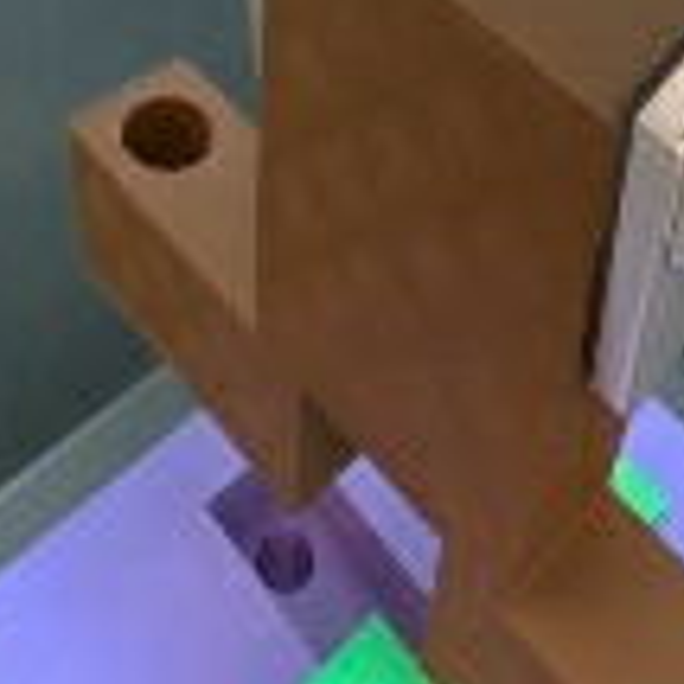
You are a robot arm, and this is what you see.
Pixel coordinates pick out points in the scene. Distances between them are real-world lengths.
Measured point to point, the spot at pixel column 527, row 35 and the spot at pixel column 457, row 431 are 4.9cm apart.
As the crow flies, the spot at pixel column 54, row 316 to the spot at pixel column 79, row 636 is 11.6cm.
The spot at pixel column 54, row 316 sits 36.6cm from the camera.
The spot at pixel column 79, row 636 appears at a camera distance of 27.7cm.
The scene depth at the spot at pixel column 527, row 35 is 11.5cm.
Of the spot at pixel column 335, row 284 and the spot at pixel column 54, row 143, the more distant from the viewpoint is the spot at pixel column 54, row 143.
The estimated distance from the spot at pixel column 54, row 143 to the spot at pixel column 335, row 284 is 21.9cm.
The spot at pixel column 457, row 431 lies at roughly 14.7cm from the camera.
